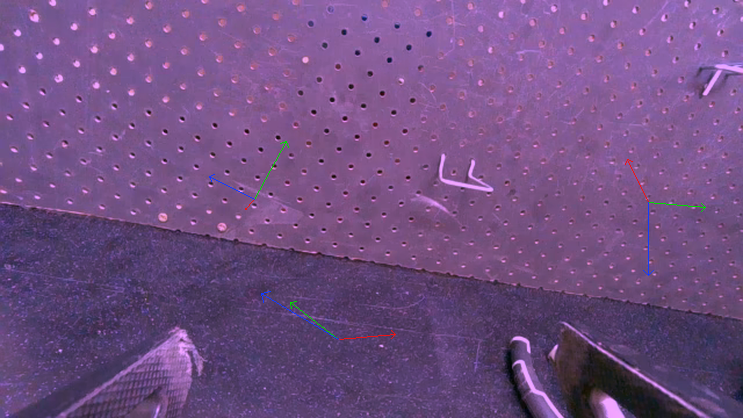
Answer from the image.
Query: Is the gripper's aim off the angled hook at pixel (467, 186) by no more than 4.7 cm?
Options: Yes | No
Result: No
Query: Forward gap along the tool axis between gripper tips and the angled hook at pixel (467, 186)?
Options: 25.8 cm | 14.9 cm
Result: 25.8 cm
